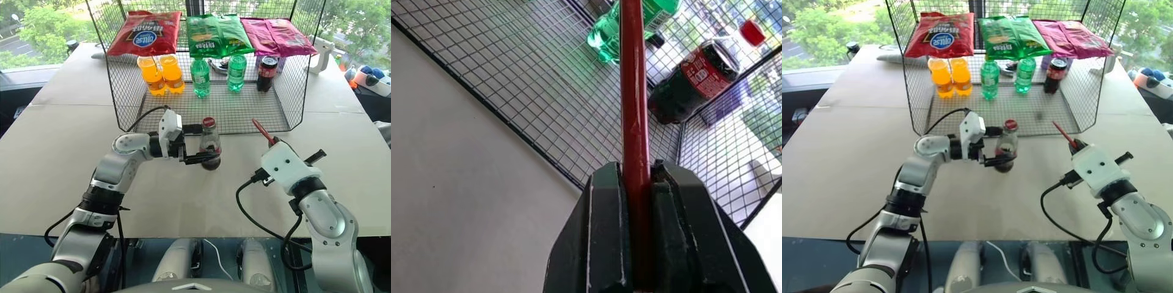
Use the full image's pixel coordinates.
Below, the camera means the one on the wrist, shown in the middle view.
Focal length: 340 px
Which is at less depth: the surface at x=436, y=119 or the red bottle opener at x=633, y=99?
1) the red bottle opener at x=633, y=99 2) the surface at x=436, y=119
1)
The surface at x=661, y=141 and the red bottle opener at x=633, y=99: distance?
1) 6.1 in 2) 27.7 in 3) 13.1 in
3)
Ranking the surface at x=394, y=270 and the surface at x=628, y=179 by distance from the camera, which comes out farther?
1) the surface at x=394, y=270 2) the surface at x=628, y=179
1)
